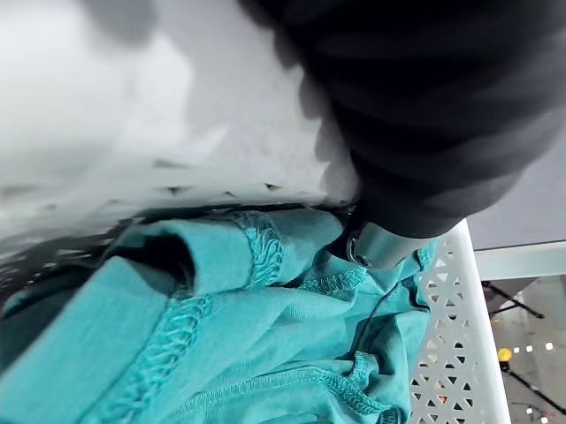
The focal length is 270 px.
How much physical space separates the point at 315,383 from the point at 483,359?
11.7 cm

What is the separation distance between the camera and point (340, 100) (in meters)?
0.061

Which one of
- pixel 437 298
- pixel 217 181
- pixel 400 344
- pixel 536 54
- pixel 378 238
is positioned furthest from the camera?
pixel 437 298

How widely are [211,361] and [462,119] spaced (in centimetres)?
8.5

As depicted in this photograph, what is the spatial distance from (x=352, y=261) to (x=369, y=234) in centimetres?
1.7

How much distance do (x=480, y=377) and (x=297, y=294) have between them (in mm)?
151

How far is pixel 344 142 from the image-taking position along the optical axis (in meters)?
0.072

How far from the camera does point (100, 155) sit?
0.047 metres

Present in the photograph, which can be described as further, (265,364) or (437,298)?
(437,298)

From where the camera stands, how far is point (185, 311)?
0.064 m

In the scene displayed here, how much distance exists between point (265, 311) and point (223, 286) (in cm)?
2.2

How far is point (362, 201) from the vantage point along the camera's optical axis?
8.8 centimetres

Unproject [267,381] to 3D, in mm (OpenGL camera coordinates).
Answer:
(-9, -64, -107)

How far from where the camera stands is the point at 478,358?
0.164m

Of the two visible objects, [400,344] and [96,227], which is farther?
[400,344]

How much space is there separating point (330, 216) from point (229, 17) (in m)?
0.059

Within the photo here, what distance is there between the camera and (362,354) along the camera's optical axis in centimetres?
13.4

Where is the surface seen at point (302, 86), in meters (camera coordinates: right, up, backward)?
(0.003, 0.030, -0.059)

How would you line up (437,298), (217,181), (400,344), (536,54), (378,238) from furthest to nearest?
(437,298) → (400,344) → (378,238) → (217,181) → (536,54)

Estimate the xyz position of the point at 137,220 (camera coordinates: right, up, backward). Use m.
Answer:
(-0.035, 0.000, -0.062)

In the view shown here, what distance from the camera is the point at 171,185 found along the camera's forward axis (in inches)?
2.24

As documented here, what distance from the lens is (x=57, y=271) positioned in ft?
0.208
